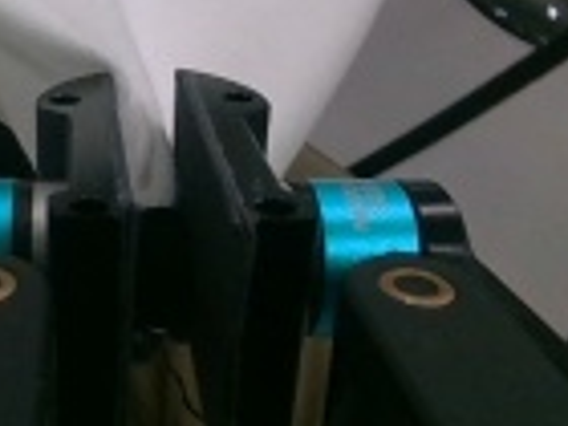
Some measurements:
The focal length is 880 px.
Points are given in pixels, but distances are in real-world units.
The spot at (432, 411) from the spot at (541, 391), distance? roughly 0.9 cm
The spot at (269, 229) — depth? roughly 8.5 cm
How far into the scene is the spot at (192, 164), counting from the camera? roughly 10.0 cm
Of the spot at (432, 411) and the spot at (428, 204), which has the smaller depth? the spot at (432, 411)
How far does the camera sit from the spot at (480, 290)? roughly 8.0 cm
